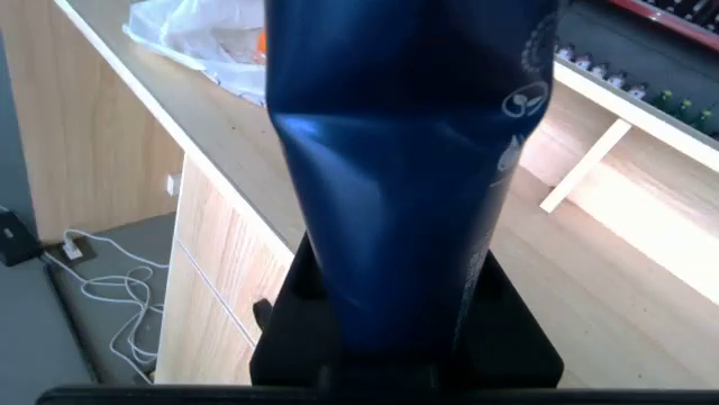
[request] Give me the range from the camera to the surface at (661, 311). Use a full sentence.
[reply] From the viewpoint of this photo, the surface at (661, 311) is 457 millimetres away.
[request] Which of these is closer to the viewer: the surface at (155, 179) or the surface at (609, 370)? Use a full sentence.
[reply] When the surface at (155, 179) and the surface at (609, 370) are compared by distance to the camera, the closer is the surface at (609, 370).
[request] Judging from the image, how far is the surface at (247, 43) from the surface at (686, 114)? Use a full sentence.
[reply] The straight-line distance between the surface at (247, 43) and the surface at (686, 114) is 1841 millimetres.
[request] What's the extra depth of the surface at (686, 114) beyond the surface at (595, 239)? Use a full sentence.
[reply] Seen from the camera, the surface at (686, 114) lies further off than the surface at (595, 239) by about 1017 millimetres.
[request] Guess how far the surface at (670, 374) is from the lens. Tell me briefly.
[reply] The camera depth at the surface at (670, 374) is 376 millimetres.
[request] the surface at (247, 43) further than 400 millimetres from cam
Write 1 for yes and 0 for no.
[reply] 1
[request] What's the distance between the surface at (661, 311) and the surface at (609, 370)? Use a full sentence.
[reply] distance from the surface at (661, 311) to the surface at (609, 370) is roughly 176 millimetres
